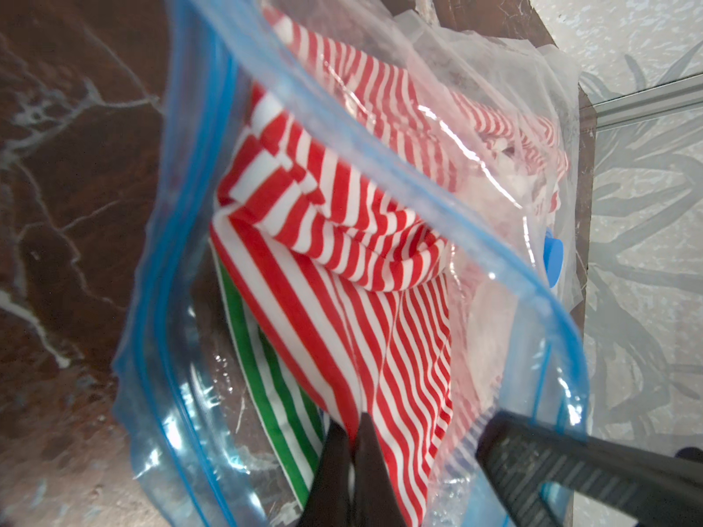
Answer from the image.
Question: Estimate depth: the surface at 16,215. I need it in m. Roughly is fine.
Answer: 0.08

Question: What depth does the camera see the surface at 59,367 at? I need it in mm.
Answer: 88

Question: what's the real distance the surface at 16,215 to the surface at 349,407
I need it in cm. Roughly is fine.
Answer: 11

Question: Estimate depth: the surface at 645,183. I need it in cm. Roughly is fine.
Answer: 47

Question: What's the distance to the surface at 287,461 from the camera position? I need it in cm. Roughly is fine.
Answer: 13

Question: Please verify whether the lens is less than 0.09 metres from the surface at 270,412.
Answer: no

